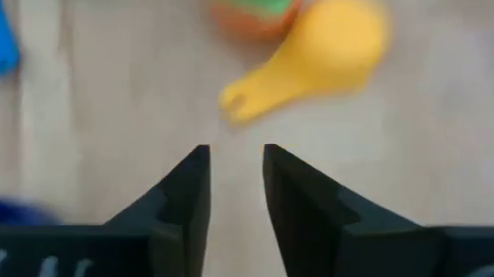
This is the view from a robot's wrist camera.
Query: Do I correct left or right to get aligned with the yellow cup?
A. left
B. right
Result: B. right
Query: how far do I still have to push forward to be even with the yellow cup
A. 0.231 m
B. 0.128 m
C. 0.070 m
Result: B. 0.128 m
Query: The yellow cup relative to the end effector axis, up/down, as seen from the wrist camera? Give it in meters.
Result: Up: 0.003 m
